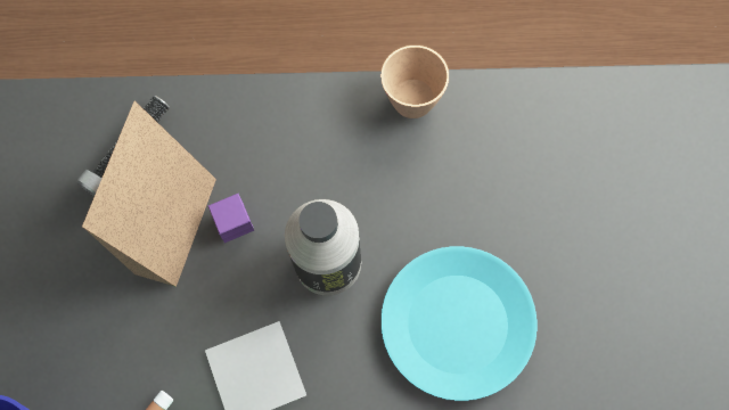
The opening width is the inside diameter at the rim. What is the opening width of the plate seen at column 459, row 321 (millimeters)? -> 133
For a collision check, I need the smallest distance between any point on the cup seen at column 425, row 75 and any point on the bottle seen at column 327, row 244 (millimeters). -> 121
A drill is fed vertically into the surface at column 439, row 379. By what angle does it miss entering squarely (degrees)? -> 28
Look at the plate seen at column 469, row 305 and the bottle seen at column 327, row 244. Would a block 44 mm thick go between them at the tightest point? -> No
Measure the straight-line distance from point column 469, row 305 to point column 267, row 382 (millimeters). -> 192
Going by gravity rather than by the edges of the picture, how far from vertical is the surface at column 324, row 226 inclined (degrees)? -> 90
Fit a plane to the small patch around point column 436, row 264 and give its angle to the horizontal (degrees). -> 28
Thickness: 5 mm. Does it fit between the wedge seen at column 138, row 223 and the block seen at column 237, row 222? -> Yes
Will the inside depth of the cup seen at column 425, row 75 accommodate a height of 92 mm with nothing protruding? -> No
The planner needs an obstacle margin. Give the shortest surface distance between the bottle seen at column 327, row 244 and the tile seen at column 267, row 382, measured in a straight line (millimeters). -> 39
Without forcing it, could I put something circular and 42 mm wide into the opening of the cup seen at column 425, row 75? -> Yes
